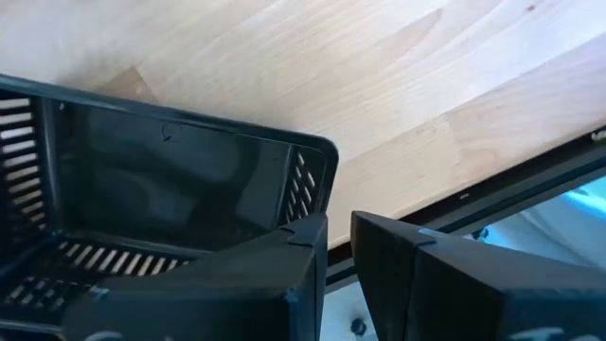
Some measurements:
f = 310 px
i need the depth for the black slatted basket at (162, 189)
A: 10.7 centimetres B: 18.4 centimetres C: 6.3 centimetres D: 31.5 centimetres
B: 18.4 centimetres
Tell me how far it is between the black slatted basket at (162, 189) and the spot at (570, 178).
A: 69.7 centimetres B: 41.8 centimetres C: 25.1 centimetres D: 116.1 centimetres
C: 25.1 centimetres
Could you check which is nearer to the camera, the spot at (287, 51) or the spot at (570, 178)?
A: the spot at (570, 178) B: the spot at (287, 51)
B: the spot at (287, 51)
